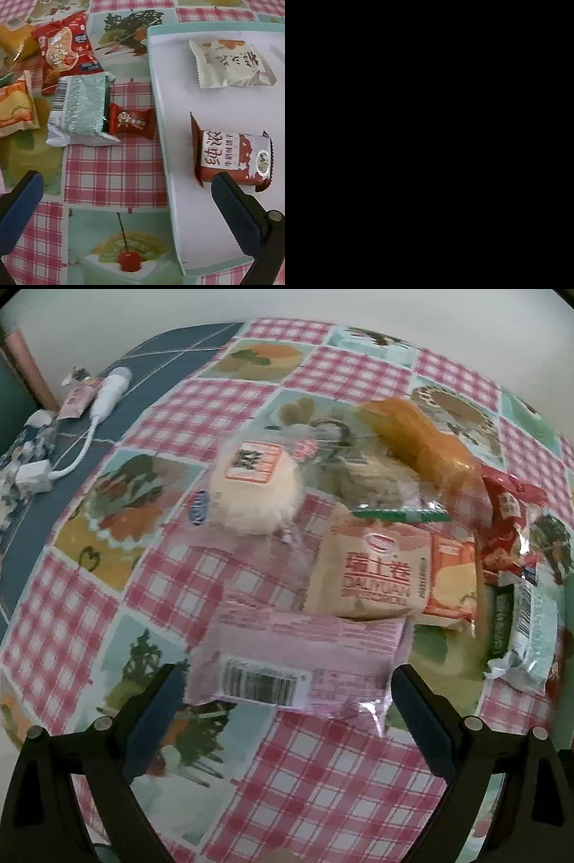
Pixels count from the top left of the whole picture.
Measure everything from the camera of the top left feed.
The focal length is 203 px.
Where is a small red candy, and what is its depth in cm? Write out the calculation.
Pixel: (131, 123)
Endpoints: (130, 134), (133, 108)
Apparent span = sqrt((133 - 130)^2 + (134 - 108)^2) = 26 px
True span ≈ 2.3 cm
Depth = focal length * true span / apparent span = 203 * 2.3 / 26 = 18.0 cm
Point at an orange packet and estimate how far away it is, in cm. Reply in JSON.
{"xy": [14, 108], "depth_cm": 18.0}
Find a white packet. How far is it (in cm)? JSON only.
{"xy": [231, 63], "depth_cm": 17.8}
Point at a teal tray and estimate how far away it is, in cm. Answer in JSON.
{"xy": [254, 29], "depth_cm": 19.5}
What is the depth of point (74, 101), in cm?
17.5
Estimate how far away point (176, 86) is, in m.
0.195
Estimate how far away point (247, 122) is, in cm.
17.0
